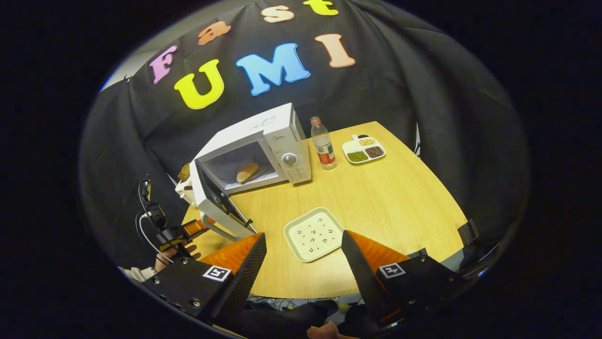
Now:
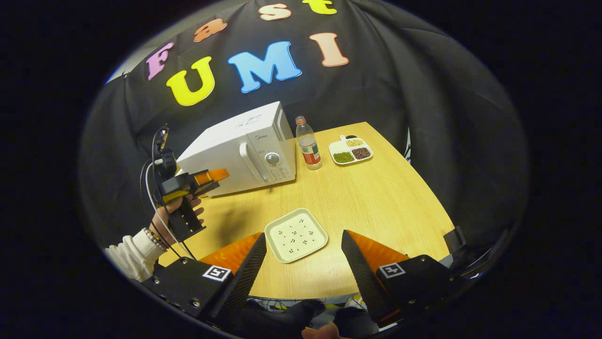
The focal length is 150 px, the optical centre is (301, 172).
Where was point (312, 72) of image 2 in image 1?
[320, 73]
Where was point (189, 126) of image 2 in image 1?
[201, 129]
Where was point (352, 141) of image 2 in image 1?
[364, 140]
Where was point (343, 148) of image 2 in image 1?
[356, 147]
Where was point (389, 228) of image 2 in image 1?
[405, 223]
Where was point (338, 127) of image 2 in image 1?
[350, 127]
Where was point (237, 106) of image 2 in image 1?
[248, 108]
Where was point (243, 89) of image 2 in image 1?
[253, 92]
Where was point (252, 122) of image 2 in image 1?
[268, 123]
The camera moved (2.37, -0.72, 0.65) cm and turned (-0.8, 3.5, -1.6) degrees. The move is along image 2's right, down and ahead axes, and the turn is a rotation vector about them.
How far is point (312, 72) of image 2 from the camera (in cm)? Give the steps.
Match in image 1: (320, 73)
Lens distortion: too large to triangulate
Depth: about 57.1 cm
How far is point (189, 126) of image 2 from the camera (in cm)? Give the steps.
Match in image 1: (201, 129)
Lens distortion: too large to triangulate
Depth: about 66.2 cm
